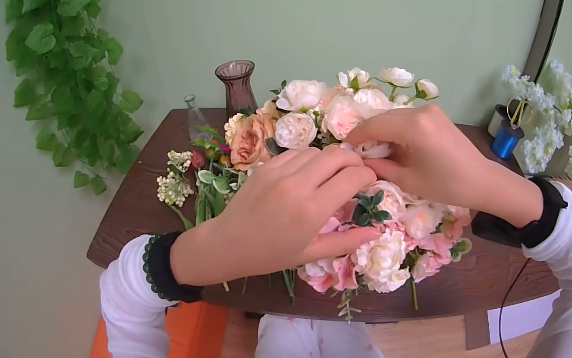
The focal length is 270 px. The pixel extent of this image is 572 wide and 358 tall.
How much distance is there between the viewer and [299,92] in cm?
23.1

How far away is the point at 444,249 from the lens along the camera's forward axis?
23.1 cm

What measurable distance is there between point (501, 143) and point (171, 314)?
120.3 cm

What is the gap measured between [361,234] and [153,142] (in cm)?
77.1

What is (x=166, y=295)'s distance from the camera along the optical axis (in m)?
0.20

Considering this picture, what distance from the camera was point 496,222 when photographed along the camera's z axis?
18.2 centimetres

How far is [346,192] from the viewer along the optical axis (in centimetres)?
17.3

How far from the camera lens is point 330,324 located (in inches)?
21.41

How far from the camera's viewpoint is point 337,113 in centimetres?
23.5

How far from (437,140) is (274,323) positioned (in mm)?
575

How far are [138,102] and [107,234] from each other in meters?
0.38

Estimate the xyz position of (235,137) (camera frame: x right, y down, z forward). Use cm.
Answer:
(-5.5, -4.5, 28.3)

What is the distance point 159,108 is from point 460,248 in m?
0.97

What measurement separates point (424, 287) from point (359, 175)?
38.7cm

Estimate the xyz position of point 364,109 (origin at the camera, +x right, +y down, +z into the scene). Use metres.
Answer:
(0.072, -0.064, 0.232)

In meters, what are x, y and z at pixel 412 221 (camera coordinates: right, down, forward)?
(0.106, 0.038, 0.204)

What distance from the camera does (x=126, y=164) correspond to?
734 mm

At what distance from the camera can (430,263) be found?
8.79 inches
